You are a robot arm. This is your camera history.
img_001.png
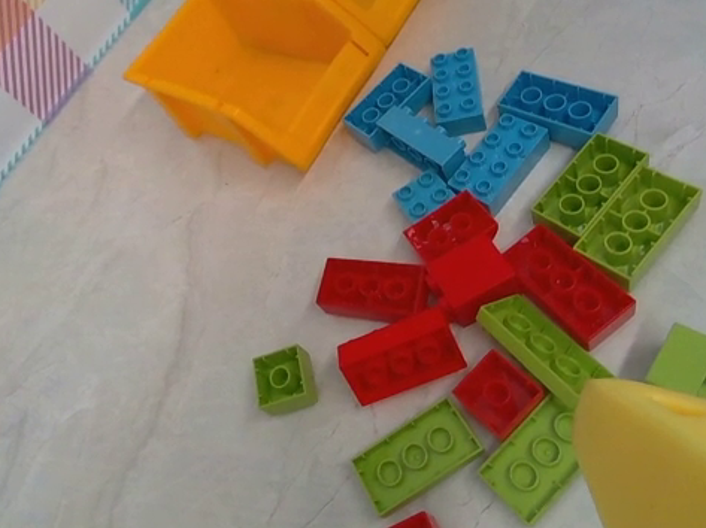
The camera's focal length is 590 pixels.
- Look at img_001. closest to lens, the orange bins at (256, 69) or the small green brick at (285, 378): the small green brick
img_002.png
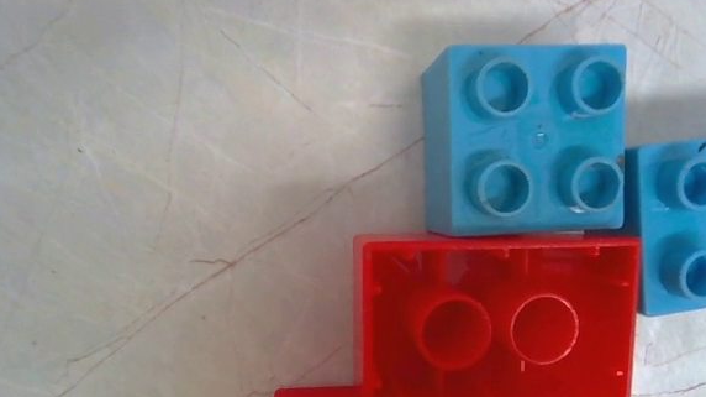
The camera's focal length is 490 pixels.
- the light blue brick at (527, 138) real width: 0.035 metres
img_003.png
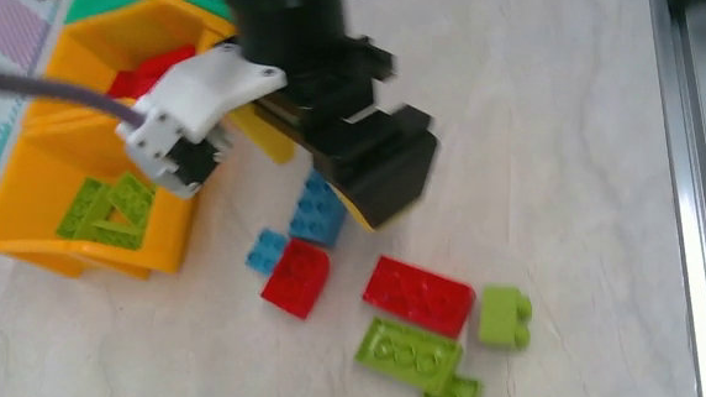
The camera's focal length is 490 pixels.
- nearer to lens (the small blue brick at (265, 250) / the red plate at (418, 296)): the red plate
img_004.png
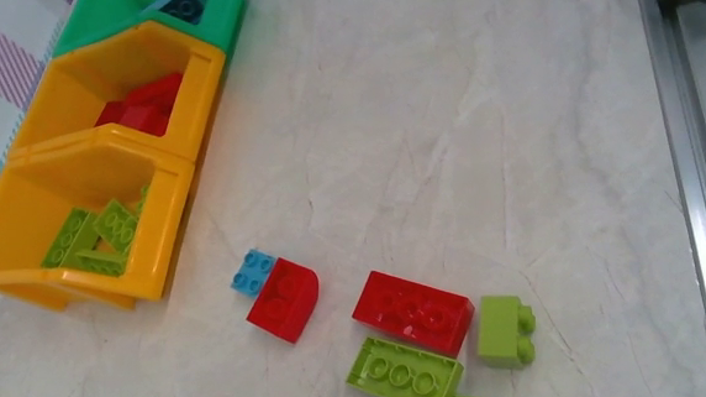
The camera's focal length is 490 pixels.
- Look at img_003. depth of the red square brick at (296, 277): 0.336 metres
